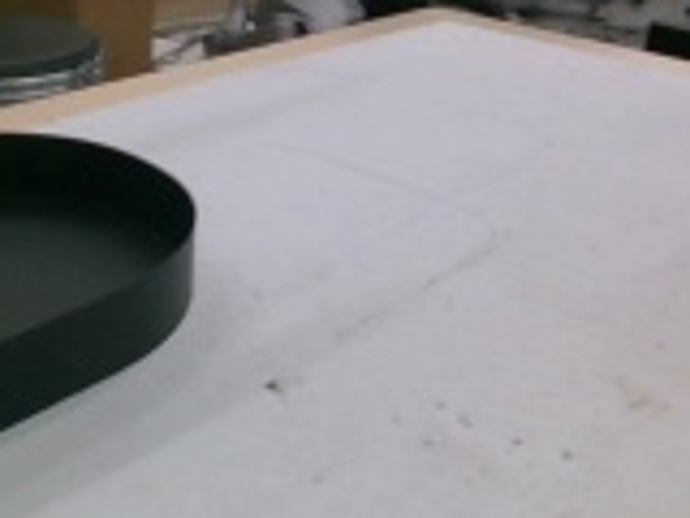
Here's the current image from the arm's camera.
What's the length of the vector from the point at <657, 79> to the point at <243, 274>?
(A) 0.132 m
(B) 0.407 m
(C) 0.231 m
B
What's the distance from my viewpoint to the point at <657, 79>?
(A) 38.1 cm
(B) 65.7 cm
B
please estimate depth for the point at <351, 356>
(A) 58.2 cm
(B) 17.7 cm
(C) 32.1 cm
C
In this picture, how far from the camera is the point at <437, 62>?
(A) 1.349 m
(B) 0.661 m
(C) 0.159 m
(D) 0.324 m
B
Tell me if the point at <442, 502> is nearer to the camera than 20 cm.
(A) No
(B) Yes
A
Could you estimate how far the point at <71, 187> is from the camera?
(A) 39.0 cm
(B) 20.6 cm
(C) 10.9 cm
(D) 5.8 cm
A
